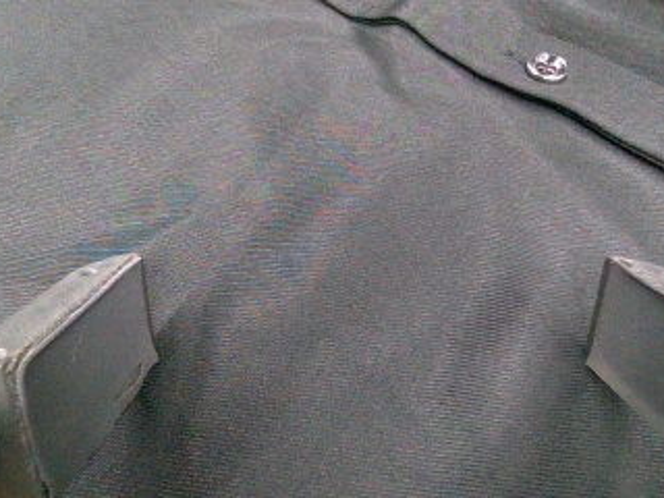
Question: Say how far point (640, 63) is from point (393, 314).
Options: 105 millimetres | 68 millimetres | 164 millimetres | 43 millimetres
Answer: 105 millimetres

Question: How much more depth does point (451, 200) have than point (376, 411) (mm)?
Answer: 21 millimetres.

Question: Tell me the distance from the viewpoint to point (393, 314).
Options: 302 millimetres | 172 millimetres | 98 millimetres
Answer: 98 millimetres

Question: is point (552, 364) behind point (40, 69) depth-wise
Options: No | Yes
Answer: No

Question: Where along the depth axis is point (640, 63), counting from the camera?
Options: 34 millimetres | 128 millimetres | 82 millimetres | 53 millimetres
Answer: 128 millimetres

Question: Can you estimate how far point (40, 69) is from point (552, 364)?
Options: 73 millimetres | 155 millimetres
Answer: 155 millimetres

